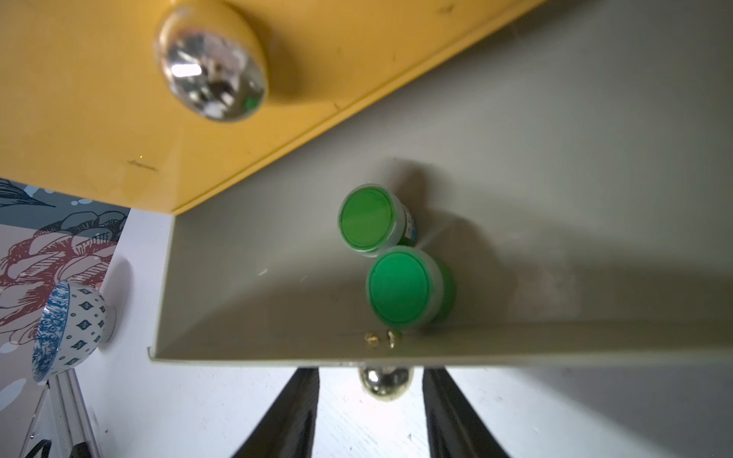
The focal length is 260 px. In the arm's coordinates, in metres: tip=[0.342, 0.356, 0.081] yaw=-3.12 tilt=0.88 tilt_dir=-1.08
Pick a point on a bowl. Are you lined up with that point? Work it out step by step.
Bowl: at (77, 318)
Spot straight below the gripper: (426, 348)
Gap right in the picture ≈ -0.434 m
Gap up in the picture ≈ 0.007 m
Picture right, in the arm's axes = (cos(yaw), sin(yaw)) = (cos(-3.12), sin(-3.12)) = (-1.000, -0.022)
Picture up, in the arm's axes = (-sin(yaw), cos(yaw)) = (0.022, -1.000)
Move = gap right × picture right + gap up × picture up = -0.434 × (-1.000, -0.022) + 0.007 × (0.022, -1.000) = (0.434, 0.003) m
Goal = tip + move = (0.342, 0.356) + (0.434, 0.003) = (0.776, 0.359) m
Length of the move = √(0.434² + 0.003²) = 0.434 m
Lined up (within 0.02 m)? 0.434 ≥ 0.02, so no
